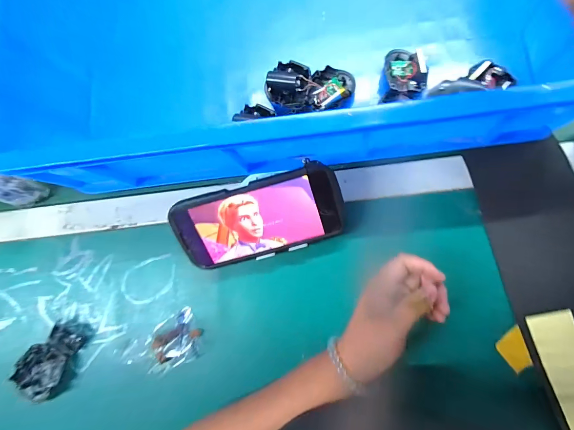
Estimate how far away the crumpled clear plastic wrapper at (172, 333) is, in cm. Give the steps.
Edge pixels: (152, 357), (202, 328)
Actual span across the line of sight ≈ 6.5 cm
Span in the image = √((202 − 152)² + (357 − 328)²) = 58 px
Focal length ≈ 300 px
Depth = focal length × actual span / span in the image = 300 × 6.5 / 58 = 33.6 cm
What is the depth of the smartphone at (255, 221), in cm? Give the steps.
Edge pixels: (180, 244), (341, 192)
Actual span across the line of sight ≈ 17.7 cm
Span in the image = √((341 − 180)² + (244 − 192)²) = 169 px
Depth = focal length × actual span / span in the image = 300 × 17.7 / 169 = 31.4 cm
